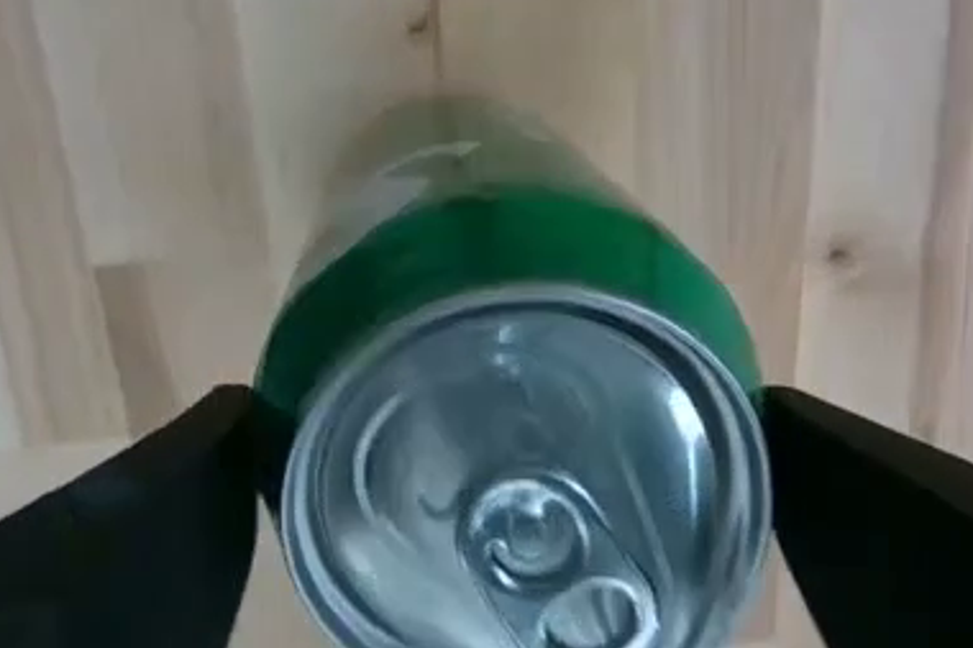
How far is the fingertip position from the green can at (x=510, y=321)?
2.8 cm.
